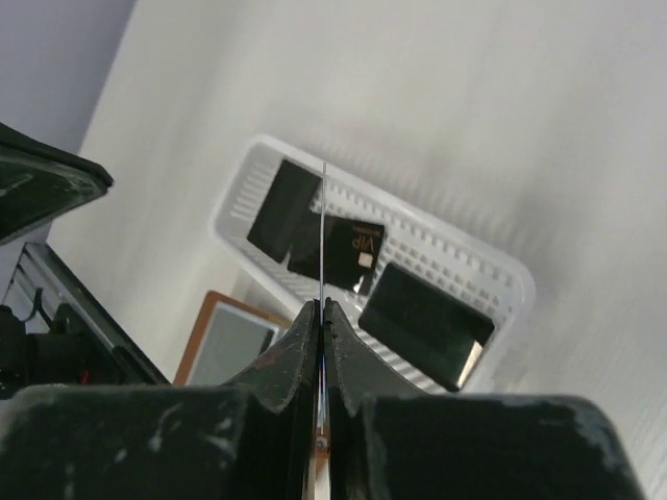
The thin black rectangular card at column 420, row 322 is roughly 54 mm across.
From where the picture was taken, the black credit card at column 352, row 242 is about 325 mm away.
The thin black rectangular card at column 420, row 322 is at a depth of 282 mm.
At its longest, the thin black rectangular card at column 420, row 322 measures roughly 81 mm.
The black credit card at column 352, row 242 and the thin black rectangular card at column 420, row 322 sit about 84 mm from each other.
